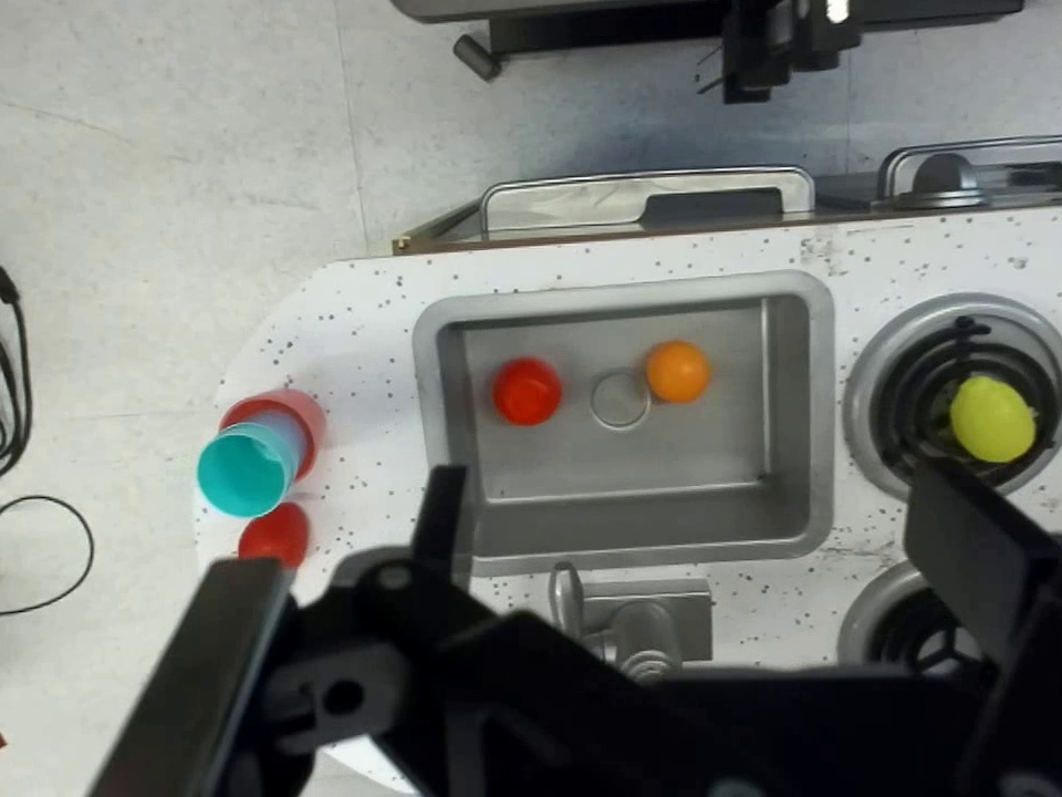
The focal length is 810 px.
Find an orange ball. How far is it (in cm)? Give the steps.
Pixel: (679, 372)
Opposite edges: (646, 371), (711, 371)
Span in pixels = 711 - 646 = 65 px
Real span ≈ 4.3 cm
Depth = focal length * real span / span in pixels = 810 * 4.3 / 65 = 53.6 cm
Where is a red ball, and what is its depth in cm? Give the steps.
Pixel: (528, 390)
Opposite edges: (491, 391), (561, 391)
Span in pixels = 561 - 491 = 70 px
Real span ≈ 4.7 cm
Depth = focal length * real span / span in pixels = 810 * 4.7 / 70 = 54.4 cm
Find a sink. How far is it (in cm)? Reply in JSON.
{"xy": [555, 465], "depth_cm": 57.8}
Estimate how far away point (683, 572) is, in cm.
53.7
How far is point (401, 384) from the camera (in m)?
0.499
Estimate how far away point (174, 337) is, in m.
1.056
